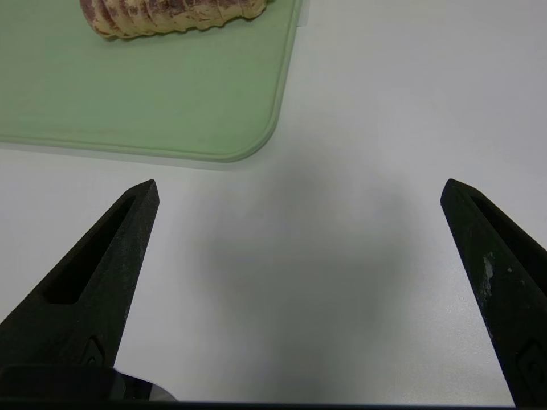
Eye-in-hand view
Which is nearer to us in this shot, point (182,314) or point (141,121)? Answer in a sentence. Answer: Point (182,314) is in front.
Out of point (486,211) and point (544,40), which is closer in? Answer in a sentence. Answer: Point (486,211) sits closer.
How far is point (302,37) to point (182,314), in millimetres? A rough figure will do. Tell me briefly. Answer: Best guess: 202 mm.
Please tell me the depth of point (319,39) as seen from the camera. Report lengths in millimetres. A rough figure will do. Tell me briefly. Answer: Maybe 253 mm.
